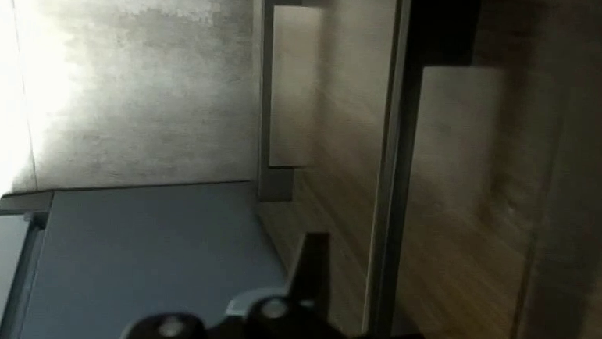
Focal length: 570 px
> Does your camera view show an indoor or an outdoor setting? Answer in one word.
Indoor
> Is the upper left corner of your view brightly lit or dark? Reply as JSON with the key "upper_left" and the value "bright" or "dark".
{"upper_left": "bright"}
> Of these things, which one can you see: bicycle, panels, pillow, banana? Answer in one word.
Panels
> Work out how much farther the spot at (11, 61) lies from the camera than the spot at (108, 296) does. (in centimeters)
18.0 centimeters.
> Give me the range from the camera to the spot at (307, 140). (in centimeters)
51.3 centimeters.
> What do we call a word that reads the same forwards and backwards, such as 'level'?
A word like that is called a palindrome.
> Say whether the spot at (400, 322) sits closer to the lens than the point seen at (268, 84) does. Answer yes or no.
Yes.
